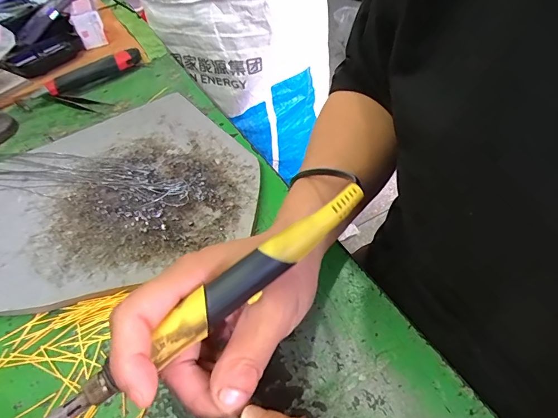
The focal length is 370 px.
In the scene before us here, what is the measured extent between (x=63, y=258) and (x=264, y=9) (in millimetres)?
449

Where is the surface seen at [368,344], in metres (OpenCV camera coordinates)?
(0.058, 0.088, 0.241)

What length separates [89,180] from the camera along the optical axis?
36.9cm

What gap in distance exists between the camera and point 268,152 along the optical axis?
78.5 centimetres

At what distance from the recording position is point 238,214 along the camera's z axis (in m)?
0.317

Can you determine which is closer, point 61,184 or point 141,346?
point 141,346

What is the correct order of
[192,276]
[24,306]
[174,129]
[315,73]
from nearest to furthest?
[192,276]
[24,306]
[174,129]
[315,73]

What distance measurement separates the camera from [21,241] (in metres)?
0.323

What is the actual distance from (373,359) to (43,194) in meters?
0.335

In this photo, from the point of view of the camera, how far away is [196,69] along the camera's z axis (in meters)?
0.663

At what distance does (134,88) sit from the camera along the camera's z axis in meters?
0.519

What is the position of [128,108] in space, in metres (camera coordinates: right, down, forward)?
(-0.194, -0.130, 0.482)

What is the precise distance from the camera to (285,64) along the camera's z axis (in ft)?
2.190

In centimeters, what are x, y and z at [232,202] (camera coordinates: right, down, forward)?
(-4.1, -0.6, 32.9)

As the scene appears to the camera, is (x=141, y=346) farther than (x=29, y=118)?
No

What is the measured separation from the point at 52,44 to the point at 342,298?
637 millimetres

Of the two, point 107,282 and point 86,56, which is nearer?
point 107,282

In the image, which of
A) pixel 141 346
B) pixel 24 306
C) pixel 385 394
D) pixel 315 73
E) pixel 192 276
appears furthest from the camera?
pixel 315 73

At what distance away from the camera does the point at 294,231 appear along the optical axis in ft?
0.595

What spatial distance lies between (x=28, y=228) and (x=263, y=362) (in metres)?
0.273

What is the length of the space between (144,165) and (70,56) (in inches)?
14.46

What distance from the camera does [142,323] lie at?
0.535 feet

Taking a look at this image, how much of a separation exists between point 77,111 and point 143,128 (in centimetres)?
14.2
